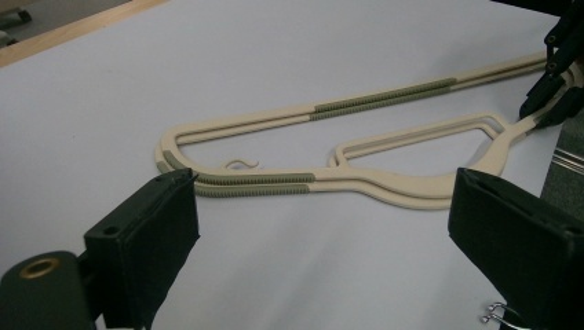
In terms of distance to the camera, which is greater: pixel (101,109) or pixel (221,300)? pixel (101,109)
Say how far pixel (221,300) is from pixel (234,138). 0.133 m
how far away is pixel (334,211) from the camera in this shot 0.213 m
Distance of pixel (88,194) from camera < 0.09 m? Answer yes or no. no
